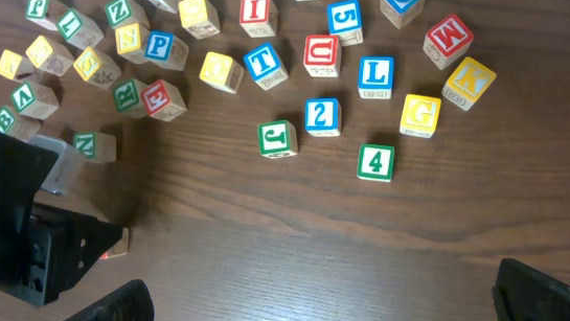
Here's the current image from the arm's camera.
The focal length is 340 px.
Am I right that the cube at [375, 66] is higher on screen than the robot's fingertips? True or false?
True.
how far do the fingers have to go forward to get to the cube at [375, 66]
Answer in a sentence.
Projected onto the approach axis, the distance from the fingertips to the cube at [375, 66] comes to 24.9 centimetres.
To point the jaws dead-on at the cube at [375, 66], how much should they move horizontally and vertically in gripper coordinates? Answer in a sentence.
The sideways and vertical offset from the gripper's axis to the cube at [375, 66] is 5.7 centimetres right and 3.2 centimetres up.
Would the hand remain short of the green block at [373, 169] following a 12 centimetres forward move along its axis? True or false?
true
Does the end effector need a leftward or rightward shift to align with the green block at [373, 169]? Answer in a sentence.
The side of the gripper that the green block at [373, 169] is on is the right.
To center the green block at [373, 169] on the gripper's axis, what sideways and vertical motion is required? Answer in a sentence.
To line the gripper up with the green block at [373, 169] in its own frame, it should move 5.4 centimetres right and 5.0 centimetres down.
